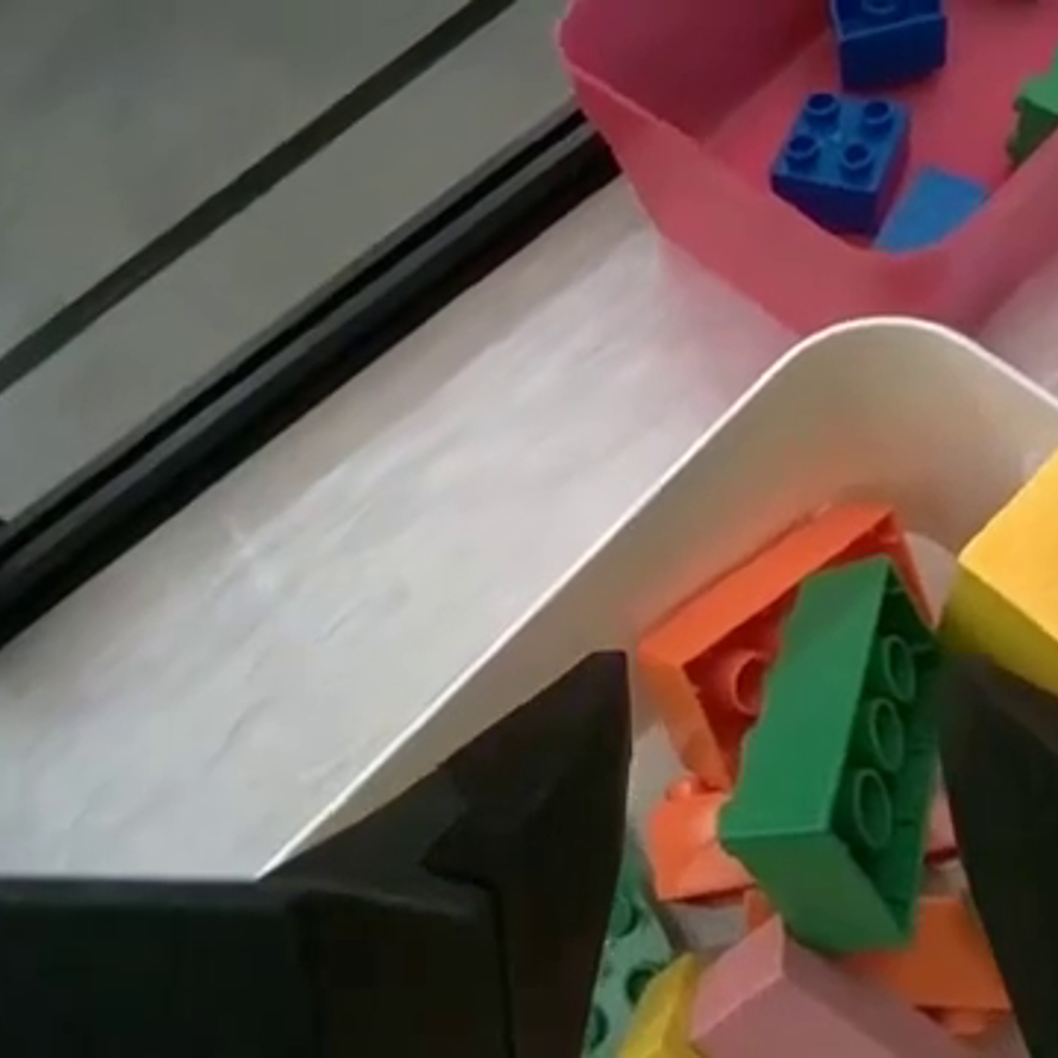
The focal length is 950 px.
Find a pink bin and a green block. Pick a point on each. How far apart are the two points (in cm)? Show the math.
Pink bin: at (697, 72), depth ≈ 28.2 cm
Green block: at (827, 809), depth ≈ 14.3 cm
Difference across the image ≈ 18.0 cm
Depth difference = 28.2 − 14.3 = 13.9 cm
Total distance = √(difference across the image² + depth difference²) = √(18.0² + 13.9²) = 22.7 cm
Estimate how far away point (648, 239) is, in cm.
30.0
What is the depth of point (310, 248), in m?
1.513
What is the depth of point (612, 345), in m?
0.288
